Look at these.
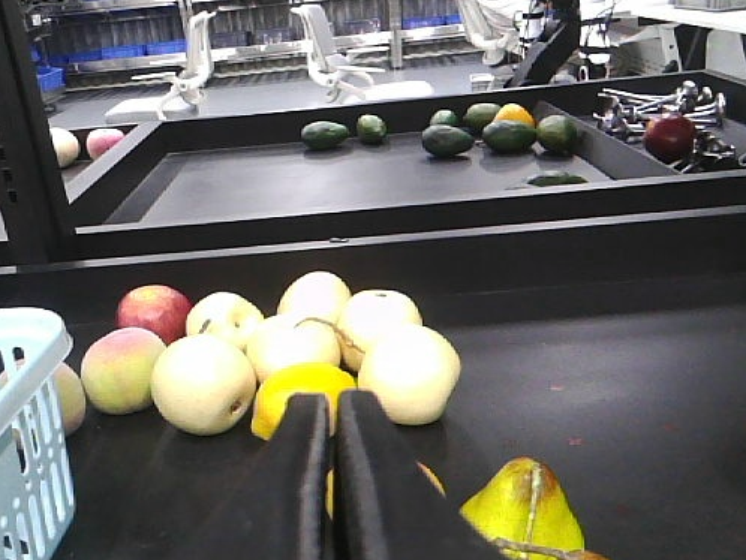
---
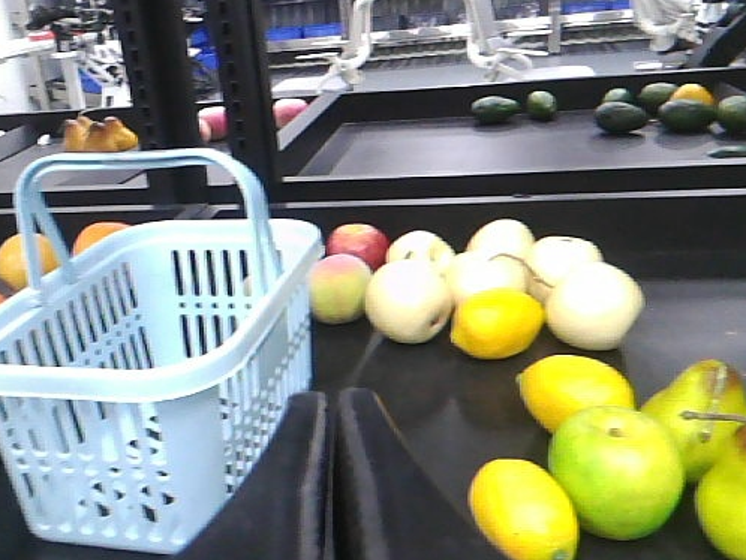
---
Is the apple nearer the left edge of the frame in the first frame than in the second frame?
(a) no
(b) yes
b
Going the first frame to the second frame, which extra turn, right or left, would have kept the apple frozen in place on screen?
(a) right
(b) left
a
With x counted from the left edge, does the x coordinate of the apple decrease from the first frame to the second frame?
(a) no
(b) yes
a
